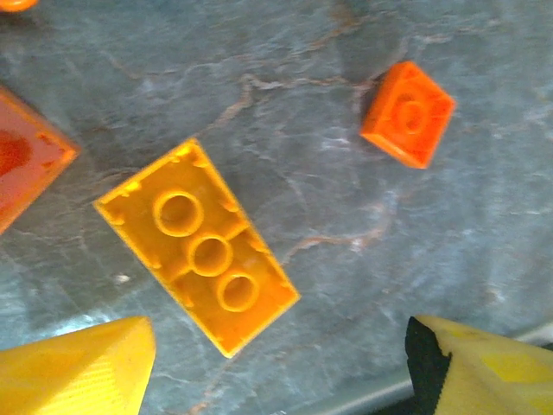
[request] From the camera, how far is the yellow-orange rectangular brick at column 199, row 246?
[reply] about 0.111 metres
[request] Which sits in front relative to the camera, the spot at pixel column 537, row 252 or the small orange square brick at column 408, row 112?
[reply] the small orange square brick at column 408, row 112
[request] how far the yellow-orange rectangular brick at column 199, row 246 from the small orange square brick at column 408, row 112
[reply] about 0.099 metres
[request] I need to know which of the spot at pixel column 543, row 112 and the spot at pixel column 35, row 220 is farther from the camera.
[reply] the spot at pixel column 543, row 112
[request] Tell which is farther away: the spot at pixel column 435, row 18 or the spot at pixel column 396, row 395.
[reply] the spot at pixel column 396, row 395
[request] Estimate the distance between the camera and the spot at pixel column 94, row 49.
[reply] about 0.100 metres
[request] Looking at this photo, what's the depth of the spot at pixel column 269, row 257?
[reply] about 0.112 metres
